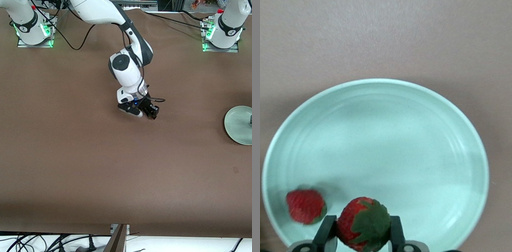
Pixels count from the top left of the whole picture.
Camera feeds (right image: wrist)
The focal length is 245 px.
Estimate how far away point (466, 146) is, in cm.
21.9
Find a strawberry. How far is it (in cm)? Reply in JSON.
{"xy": [364, 224], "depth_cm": 14.0}
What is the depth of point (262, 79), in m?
0.206
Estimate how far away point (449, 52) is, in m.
0.208
